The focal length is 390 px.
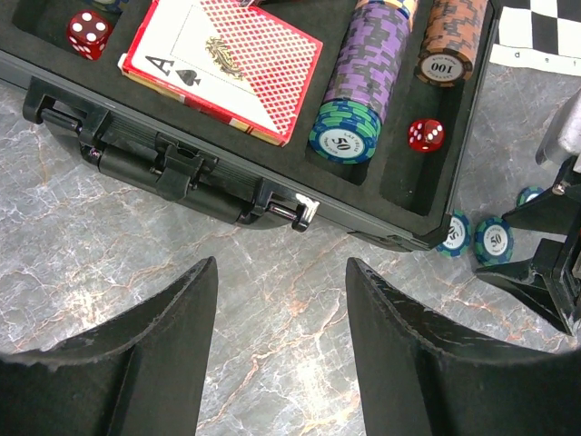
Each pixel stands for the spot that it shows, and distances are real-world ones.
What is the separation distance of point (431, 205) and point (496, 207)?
0.132 meters

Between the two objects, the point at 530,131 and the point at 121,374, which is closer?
the point at 121,374

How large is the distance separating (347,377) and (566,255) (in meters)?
0.168

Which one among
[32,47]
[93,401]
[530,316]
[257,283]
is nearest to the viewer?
[93,401]

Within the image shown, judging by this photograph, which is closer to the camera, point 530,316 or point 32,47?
point 32,47

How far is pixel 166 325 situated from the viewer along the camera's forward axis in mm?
85

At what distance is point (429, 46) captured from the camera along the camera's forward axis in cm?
25.5

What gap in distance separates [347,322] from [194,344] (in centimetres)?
20.5

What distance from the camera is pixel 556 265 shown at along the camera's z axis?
21.5 centimetres

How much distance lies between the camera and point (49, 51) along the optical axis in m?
0.184

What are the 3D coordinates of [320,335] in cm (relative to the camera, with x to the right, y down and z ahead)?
(2.2, 8.7, 28.9)

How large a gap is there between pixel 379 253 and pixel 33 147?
0.813 ft

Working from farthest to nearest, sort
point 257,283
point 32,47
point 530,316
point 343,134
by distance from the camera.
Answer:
point 530,316, point 257,283, point 343,134, point 32,47

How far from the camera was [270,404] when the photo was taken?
0.275m

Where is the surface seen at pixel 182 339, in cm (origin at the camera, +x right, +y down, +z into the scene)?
(-2.7, 3.0, 9.5)

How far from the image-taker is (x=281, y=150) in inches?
8.57

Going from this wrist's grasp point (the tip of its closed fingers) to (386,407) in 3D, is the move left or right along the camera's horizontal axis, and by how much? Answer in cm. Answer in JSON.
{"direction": "right", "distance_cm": 2.5}

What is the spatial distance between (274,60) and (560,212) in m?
0.234

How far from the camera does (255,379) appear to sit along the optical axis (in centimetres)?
27.3

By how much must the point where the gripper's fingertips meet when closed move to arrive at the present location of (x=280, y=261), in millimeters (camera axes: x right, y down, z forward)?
(-4, 12, 133)

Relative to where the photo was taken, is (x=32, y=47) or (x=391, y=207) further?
(x=391, y=207)

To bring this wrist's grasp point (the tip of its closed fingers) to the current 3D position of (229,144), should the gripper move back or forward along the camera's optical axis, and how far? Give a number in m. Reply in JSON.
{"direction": "forward", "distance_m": 0.059}

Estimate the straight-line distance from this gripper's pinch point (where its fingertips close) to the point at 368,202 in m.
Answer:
0.101

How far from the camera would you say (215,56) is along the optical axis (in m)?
0.202

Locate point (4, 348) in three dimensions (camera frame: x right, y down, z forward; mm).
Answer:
(-168, 77, 227)

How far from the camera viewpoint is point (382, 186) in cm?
26.5

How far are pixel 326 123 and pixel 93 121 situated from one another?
12.1 cm
